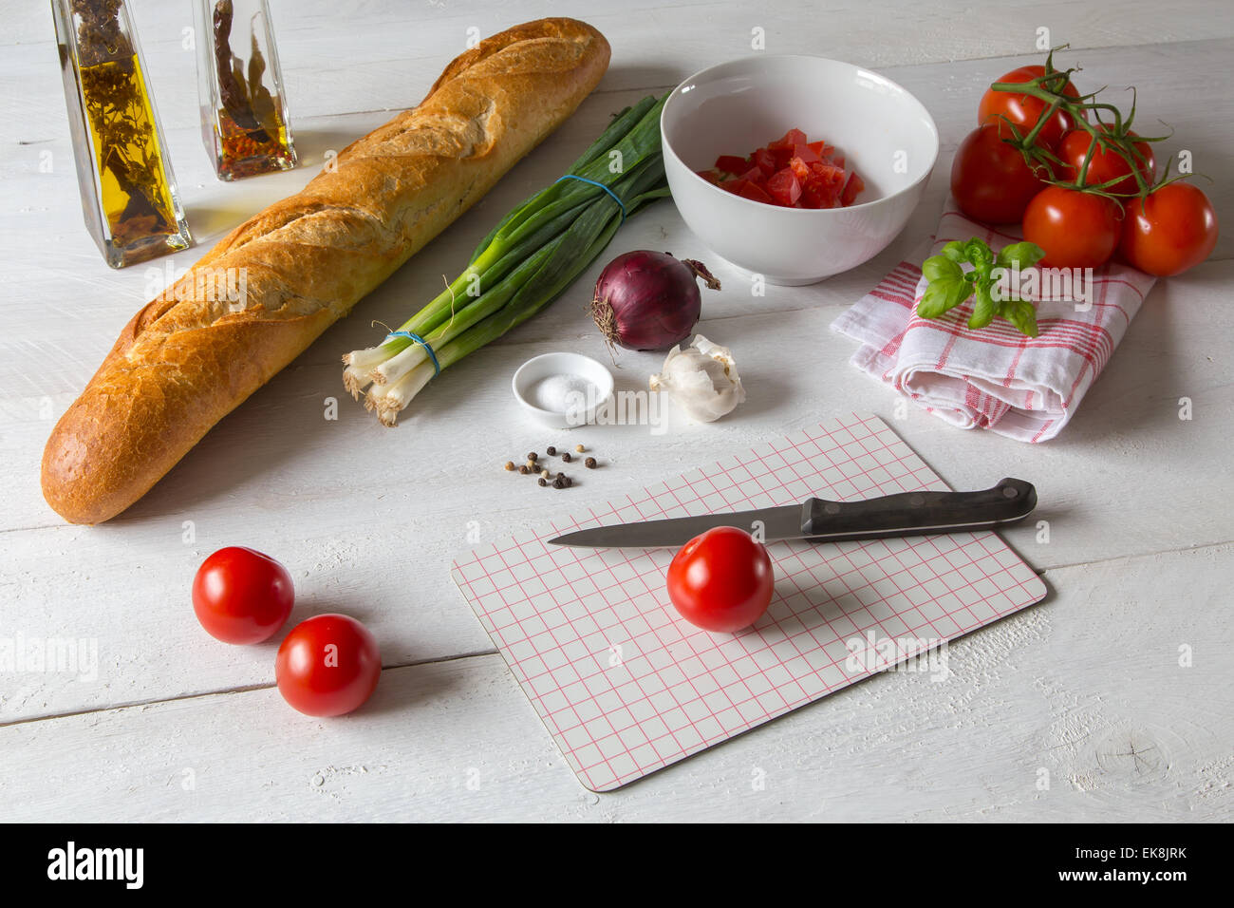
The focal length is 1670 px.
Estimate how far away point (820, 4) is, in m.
1.263
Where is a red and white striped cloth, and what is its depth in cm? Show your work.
Location: (995, 349)
Endpoints: (832, 328), (1113, 348)
Span in pixels = sqrt((1113 - 832)**2 + (348 - 328)**2) = 282 px
Real span ~ 15.4 cm
Distance = focal length * real span / span in pixels = 1670 * 15.4 / 282 = 91.2 cm
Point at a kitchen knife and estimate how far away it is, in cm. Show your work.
Location: (831, 520)
Endpoints: (553, 539), (1035, 501)
Span in pixels = sqrt((1035 - 553)**2 + (539 - 501)**2) = 483 px
Real span ~ 24.2 cm
Distance = focal length * real span / span in pixels = 1670 * 24.2 / 483 = 83.7 cm
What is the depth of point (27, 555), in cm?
84.9
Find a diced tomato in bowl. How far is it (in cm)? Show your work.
Location: (789, 175)
Endpoints: (700, 171), (864, 183)
Span in pixels = sqrt((864 - 700)**2 + (183 - 171)**2) = 164 px
Real span ~ 9.6 cm
Distance = focal length * real span / span in pixels = 1670 * 9.6 / 164 = 97.8 cm
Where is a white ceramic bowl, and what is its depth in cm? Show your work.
Location: (821, 114)
Endpoints: (665, 148), (929, 173)
Span in pixels = sqrt((929 - 665)**2 + (173 - 148)**2) = 265 px
Real span ~ 15.9 cm
Distance = focal length * real span / span in pixels = 1670 * 15.9 / 265 = 100.2 cm
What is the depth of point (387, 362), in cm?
91.5
